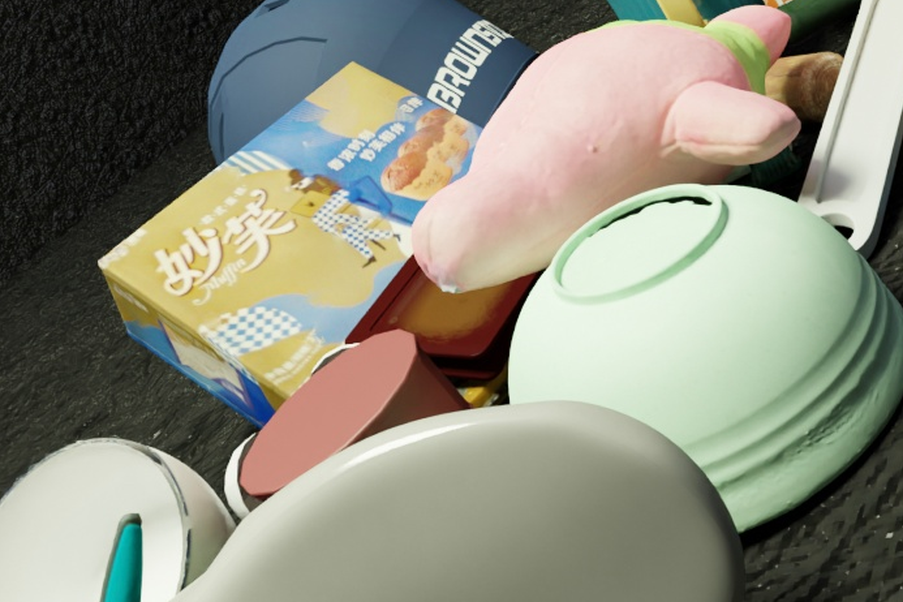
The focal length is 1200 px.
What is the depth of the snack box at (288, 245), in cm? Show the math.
Endpoints: (165, 361), (427, 99)
Actual size ≈ 21.4 cm
Size in the image = √((427 - 165)² + (361 - 99)²) = 371 px
Depth = focal length × actual size / size in the image = 1200 × 21.4 / 371 = 69.2 cm
